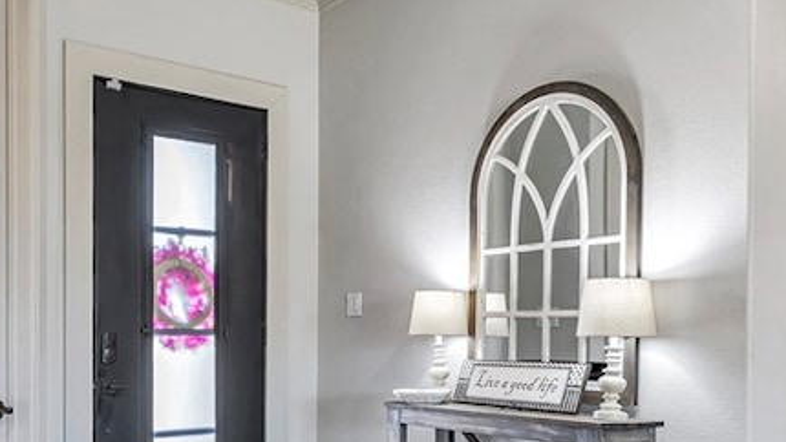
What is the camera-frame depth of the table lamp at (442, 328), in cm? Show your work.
Edges: (440, 289), (436, 390)
True span across the line of sight: about 39.4 cm
Span in pixels = sqrt((440 - 436)^2 + (390 - 289)^2) = 101 px
Focal length: about 830 px
Distance from the camera = focal length * true span / span in pixels = 830 * 39.4 / 101 = 323.8 cm
